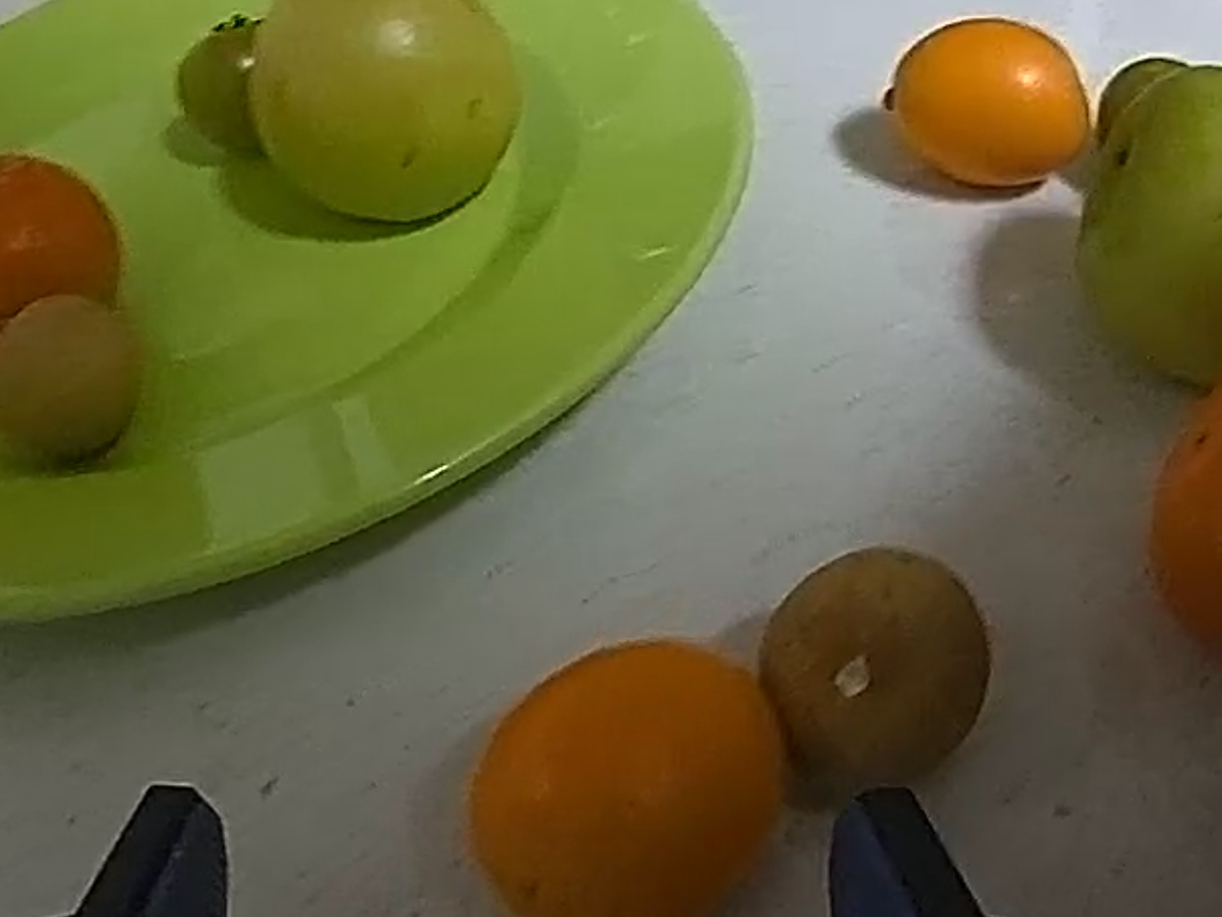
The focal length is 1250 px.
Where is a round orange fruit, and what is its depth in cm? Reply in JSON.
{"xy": [624, 794], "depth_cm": 12.3}
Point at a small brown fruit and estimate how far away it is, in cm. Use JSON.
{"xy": [870, 656], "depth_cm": 13.2}
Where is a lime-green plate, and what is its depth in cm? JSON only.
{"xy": [332, 373], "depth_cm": 20.4}
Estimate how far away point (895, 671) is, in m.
0.131
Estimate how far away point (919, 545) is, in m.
0.169
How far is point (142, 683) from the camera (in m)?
0.172
